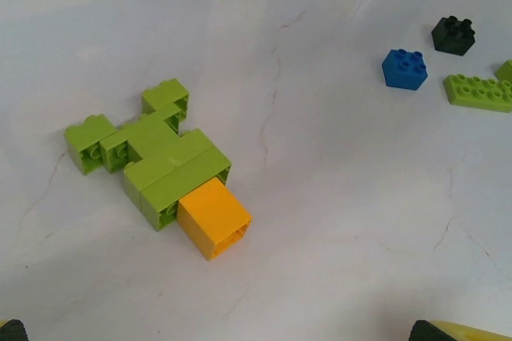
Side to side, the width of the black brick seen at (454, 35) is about 0.042 m.
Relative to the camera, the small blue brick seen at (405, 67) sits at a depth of 0.359 m.
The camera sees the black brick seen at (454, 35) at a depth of 0.398 m.
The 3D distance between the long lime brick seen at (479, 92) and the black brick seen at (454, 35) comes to 0.072 m.
